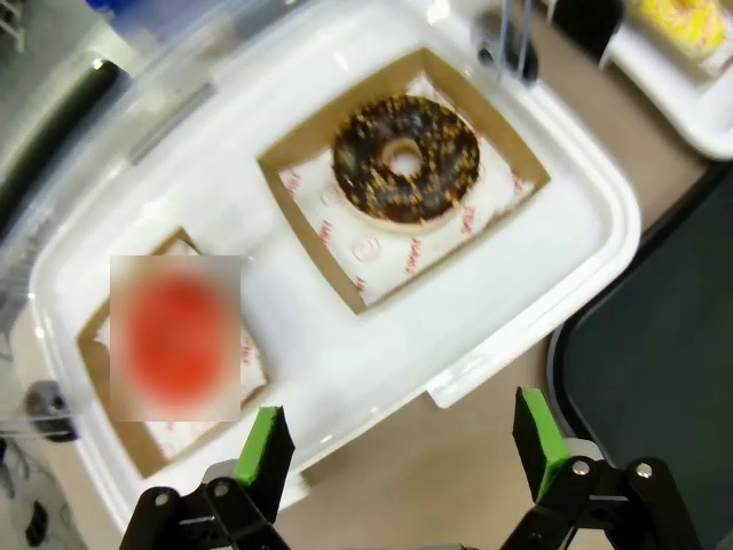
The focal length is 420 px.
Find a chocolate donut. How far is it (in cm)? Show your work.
Pixel: (395, 125)
Edges: (333, 145), (477, 173)
Size in the image = sqrt((477 - 333)^2 + (173 - 145)^2) = 147 px
True size ≈ 9.2 cm
Distance from the camera = focal length * true size / size in the image = 420 * 9.2 / 147 = 26.3 cm
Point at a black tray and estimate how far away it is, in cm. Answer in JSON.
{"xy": [639, 363], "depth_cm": 23.0}
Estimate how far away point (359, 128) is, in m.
0.251
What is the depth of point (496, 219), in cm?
24.5
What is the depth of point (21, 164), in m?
0.094
